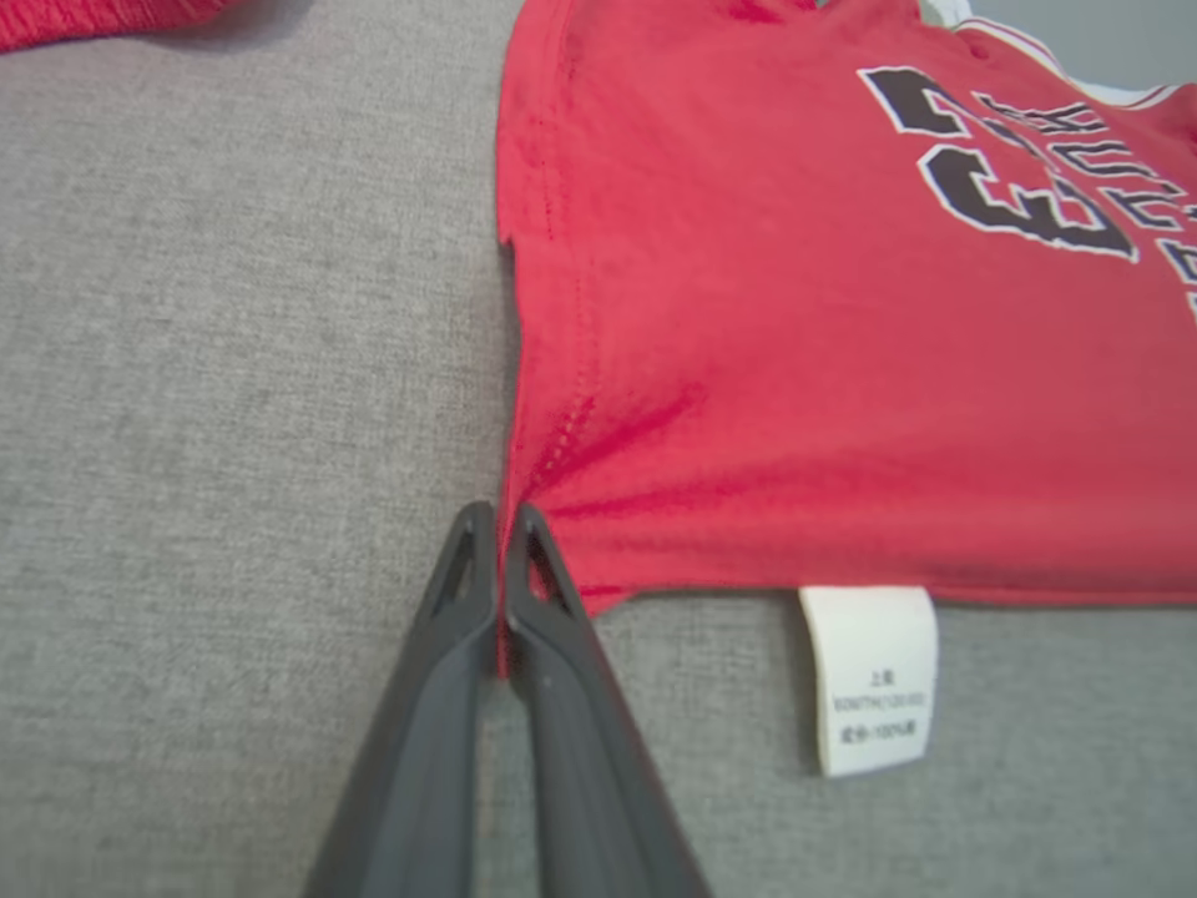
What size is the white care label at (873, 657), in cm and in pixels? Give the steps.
True size ≈ 2.9 cm
Edge pixels: (865, 587), (887, 768)
Size in the image = √((887 − 865)² + (768 − 587)²) = 182 px
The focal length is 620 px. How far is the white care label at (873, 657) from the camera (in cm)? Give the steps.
Depth = focal length × true size / size in the image = 620 × 2.9 / 182 = 9.9 cm
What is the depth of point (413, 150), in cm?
15.4
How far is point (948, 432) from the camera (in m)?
0.13
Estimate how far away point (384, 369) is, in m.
0.12
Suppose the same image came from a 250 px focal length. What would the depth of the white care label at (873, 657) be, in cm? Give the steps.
Depth = focal length × true size / size in the image = 250 × 2.9 / 182 = 4.0 cm
